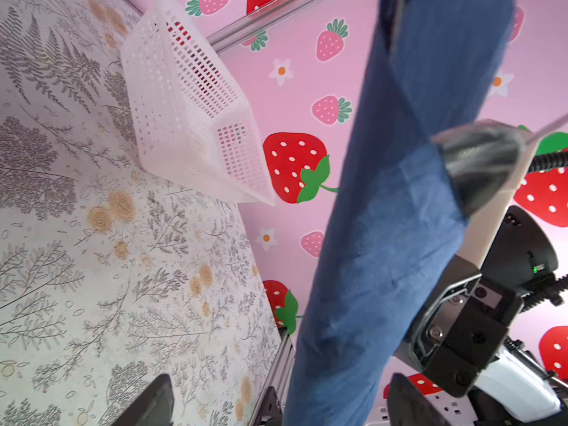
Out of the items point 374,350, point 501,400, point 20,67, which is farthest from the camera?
point 501,400

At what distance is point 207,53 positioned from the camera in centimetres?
53.8

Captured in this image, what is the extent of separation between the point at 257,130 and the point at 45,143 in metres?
0.466

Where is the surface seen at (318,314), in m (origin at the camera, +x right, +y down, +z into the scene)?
(0.011, 0.029, 0.087)

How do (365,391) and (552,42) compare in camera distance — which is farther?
(552,42)

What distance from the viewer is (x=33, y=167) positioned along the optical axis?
26.6cm

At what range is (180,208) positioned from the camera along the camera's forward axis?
47.4cm

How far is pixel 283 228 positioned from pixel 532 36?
662 millimetres

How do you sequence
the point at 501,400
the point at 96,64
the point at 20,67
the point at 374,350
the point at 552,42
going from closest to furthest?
1. the point at 374,350
2. the point at 20,67
3. the point at 501,400
4. the point at 96,64
5. the point at 552,42

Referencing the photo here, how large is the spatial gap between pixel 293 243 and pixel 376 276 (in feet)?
2.273

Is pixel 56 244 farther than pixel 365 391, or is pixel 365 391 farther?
pixel 56 244

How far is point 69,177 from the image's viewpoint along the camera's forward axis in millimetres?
297

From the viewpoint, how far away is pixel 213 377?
420 mm

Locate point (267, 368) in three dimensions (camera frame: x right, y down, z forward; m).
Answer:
(-0.035, 0.310, 0.602)

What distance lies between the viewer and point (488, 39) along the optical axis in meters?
0.063

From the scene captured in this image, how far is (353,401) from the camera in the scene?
11.1 centimetres

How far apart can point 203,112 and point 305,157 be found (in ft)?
0.862

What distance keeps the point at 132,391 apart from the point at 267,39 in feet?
2.441

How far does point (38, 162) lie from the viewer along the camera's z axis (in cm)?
27.2

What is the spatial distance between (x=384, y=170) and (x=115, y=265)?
1.108 feet

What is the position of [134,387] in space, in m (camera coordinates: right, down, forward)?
(-0.156, 0.170, 0.293)

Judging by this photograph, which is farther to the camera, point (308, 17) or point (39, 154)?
point (308, 17)

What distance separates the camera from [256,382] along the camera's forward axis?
0.537 meters
